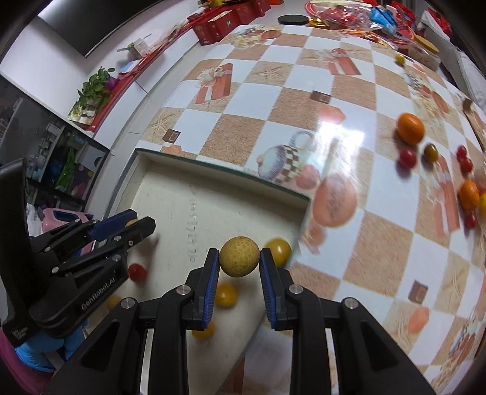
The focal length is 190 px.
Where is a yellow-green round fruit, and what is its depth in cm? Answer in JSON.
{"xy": [240, 252], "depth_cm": 10.9}
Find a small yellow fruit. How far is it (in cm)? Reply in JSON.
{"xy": [227, 297], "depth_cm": 13.9}
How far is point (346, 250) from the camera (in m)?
0.14
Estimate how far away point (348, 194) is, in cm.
15.1
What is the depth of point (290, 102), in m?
0.20
